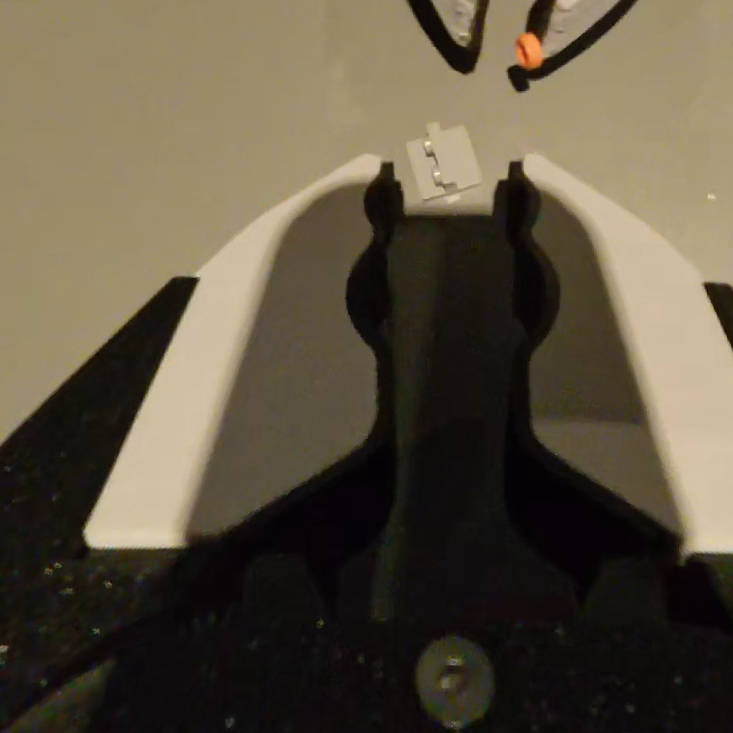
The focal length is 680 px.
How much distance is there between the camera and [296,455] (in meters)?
0.076

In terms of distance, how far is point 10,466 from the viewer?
78 mm

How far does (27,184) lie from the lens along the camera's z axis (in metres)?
0.185

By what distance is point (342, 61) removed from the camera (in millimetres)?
169

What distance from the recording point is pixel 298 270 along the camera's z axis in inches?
3.80

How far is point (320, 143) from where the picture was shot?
17.0 centimetres

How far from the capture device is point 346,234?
0.101 meters

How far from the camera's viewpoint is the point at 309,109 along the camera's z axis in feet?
0.561

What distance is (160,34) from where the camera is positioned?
0.585 feet
